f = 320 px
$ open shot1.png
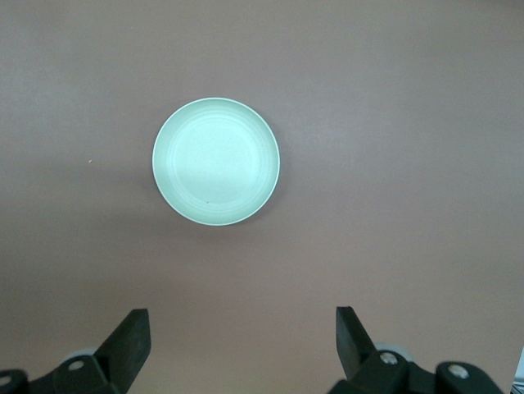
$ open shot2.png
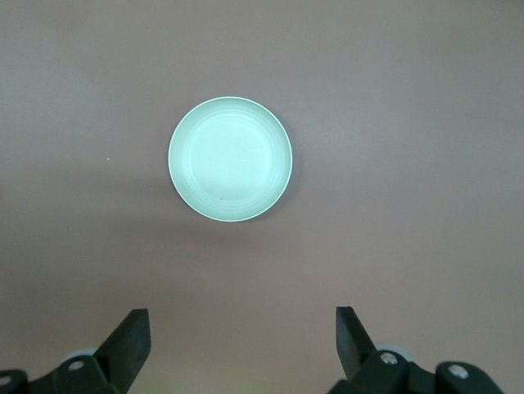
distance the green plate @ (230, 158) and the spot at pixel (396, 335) 49.0 cm
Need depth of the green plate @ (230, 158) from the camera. 59.4 cm
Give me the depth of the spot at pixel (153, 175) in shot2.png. 60.3 cm
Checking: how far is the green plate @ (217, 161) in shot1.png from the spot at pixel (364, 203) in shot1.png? 28.9 cm
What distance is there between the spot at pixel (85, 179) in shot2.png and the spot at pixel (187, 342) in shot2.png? 38.3 cm
